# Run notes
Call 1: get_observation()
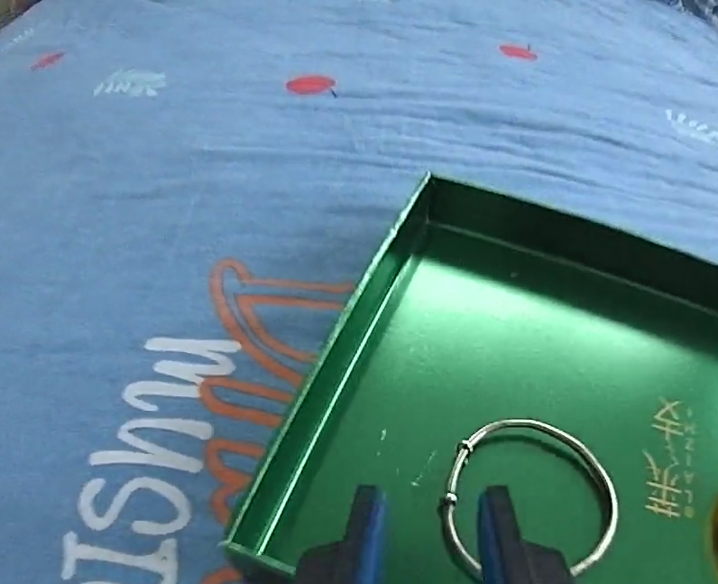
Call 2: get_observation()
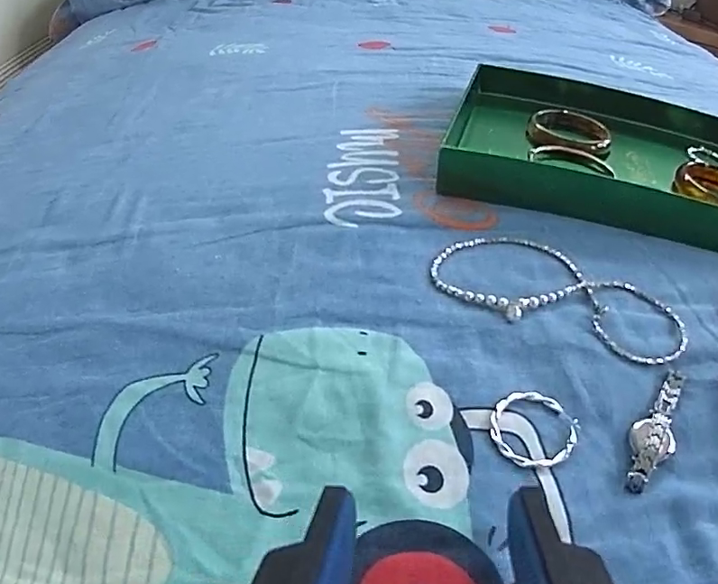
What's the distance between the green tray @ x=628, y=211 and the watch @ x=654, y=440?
16.9 cm
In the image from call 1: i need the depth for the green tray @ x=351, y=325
22.7 cm
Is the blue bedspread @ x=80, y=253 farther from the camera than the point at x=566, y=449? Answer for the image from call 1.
yes
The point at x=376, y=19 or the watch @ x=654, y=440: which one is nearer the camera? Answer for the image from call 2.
the watch @ x=654, y=440
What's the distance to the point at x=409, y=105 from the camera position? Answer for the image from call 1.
43.7 cm
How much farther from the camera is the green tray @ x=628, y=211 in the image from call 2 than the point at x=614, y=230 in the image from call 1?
5.7 cm
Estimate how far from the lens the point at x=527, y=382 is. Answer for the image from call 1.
23.7 cm
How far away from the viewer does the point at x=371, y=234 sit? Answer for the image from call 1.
31.0 cm
